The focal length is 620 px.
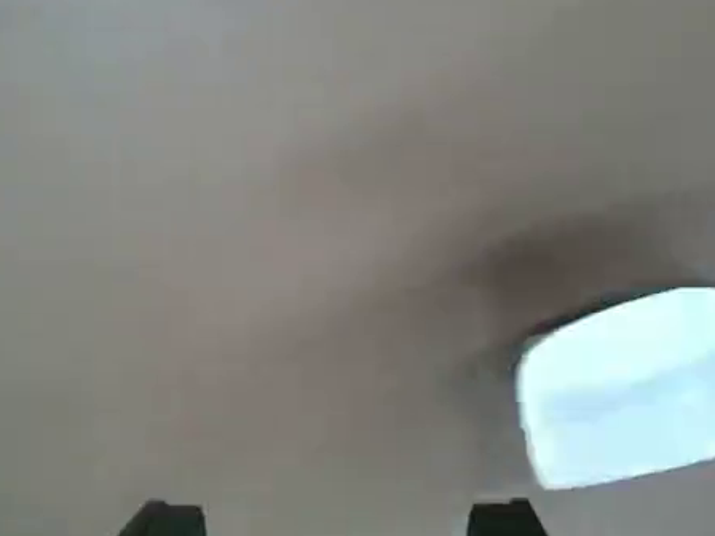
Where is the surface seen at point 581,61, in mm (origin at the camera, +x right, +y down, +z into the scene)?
(110, -101, 306)

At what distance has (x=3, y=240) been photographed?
33.8 centimetres

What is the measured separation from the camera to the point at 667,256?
341 millimetres

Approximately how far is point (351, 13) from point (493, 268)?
0.150 m

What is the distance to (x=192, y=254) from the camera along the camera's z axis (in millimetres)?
341

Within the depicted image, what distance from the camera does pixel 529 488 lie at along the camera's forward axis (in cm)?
40.1

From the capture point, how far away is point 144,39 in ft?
0.994

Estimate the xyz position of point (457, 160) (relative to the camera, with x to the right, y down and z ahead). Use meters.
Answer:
(0.052, -0.055, 0.323)

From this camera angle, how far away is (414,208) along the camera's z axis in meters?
0.332

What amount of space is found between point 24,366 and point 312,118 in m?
0.224

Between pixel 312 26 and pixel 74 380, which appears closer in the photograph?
pixel 312 26

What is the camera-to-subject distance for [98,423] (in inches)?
14.99

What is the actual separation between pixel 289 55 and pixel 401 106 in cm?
5.9

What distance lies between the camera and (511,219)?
0.334 m

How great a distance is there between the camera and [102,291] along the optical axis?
0.349 m

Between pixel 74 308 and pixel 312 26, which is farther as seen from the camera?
pixel 74 308

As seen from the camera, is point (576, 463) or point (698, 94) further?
point (576, 463)

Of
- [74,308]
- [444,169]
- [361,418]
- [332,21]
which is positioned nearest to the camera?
[332,21]

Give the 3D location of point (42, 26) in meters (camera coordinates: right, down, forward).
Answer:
(-0.147, -0.112, 0.301)

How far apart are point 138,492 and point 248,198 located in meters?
0.215

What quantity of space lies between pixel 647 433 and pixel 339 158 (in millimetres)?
250

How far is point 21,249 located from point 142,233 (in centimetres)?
6.7

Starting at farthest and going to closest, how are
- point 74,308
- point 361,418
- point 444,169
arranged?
point 361,418 → point 74,308 → point 444,169
